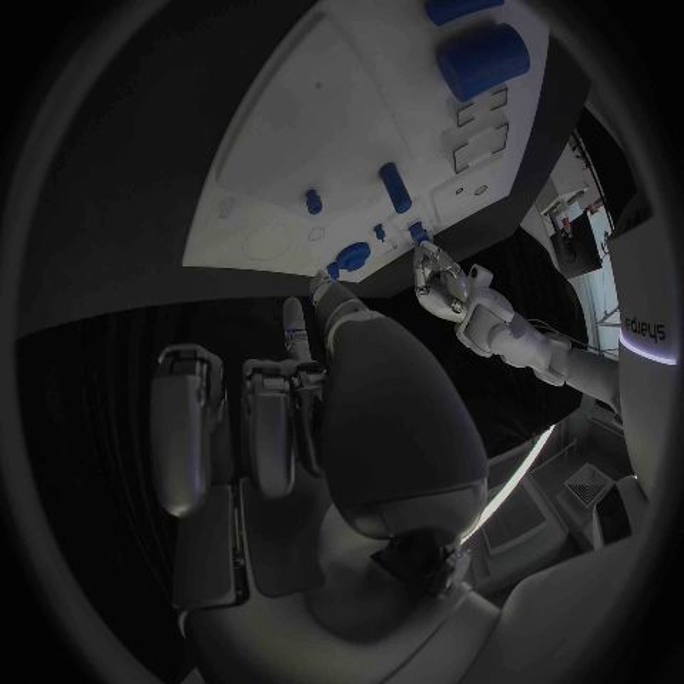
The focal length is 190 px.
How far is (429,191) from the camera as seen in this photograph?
212 mm

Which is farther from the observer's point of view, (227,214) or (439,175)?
(439,175)

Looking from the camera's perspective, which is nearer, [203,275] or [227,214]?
[227,214]

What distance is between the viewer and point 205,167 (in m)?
0.098

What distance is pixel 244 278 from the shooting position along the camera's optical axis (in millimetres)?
259

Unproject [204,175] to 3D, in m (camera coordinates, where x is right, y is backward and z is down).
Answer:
(-0.103, -0.103, -0.102)

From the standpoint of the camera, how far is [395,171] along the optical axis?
13.9cm

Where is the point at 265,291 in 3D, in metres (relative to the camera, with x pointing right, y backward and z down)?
(-0.134, -0.333, -0.074)

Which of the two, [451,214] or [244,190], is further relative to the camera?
[451,214]

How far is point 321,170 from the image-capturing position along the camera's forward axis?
127 mm

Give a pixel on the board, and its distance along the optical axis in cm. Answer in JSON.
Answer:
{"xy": [328, 130], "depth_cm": 9.7}

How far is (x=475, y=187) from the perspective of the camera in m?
0.204

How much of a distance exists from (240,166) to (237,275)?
169 mm

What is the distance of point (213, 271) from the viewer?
21.0 cm

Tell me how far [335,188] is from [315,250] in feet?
0.391

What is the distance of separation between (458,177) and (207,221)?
29.4cm

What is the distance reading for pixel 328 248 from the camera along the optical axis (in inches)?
10.79

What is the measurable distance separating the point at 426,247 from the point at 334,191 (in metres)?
0.200
